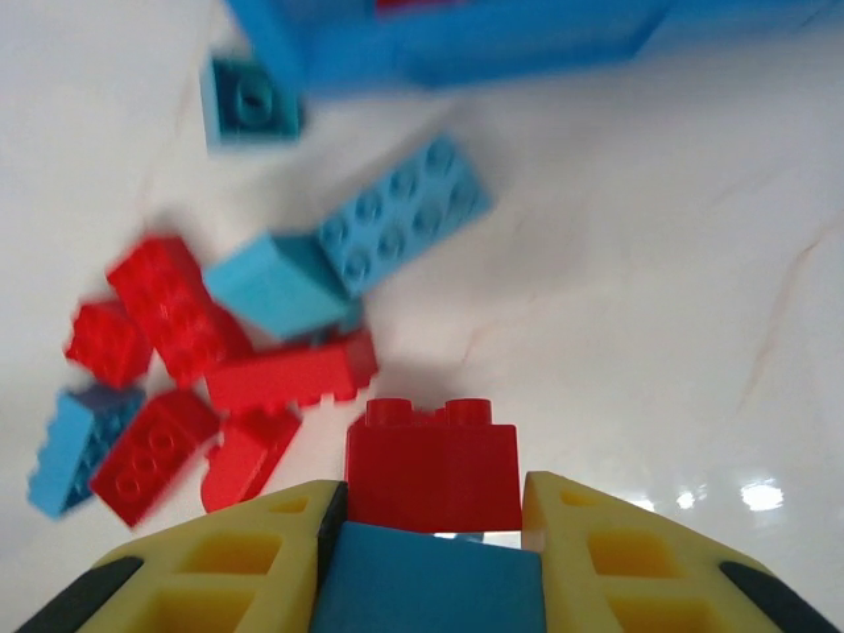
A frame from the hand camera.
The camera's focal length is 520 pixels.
**In a depth image where larger numbers mean farther from the camera, which would have the smaller value, the red lego @ (426, 471) or the blue lego @ (92, 416)?**
the red lego

**Looking from the camera, where would a wedge on the red lego @ (426, 471) stop it from drifting sideways into the blue lego @ (92, 416), right or left?**
left

**Someone says the red lego @ (426, 471) is nearer to the camera than the blue lego @ (92, 416). Are they right?**
yes

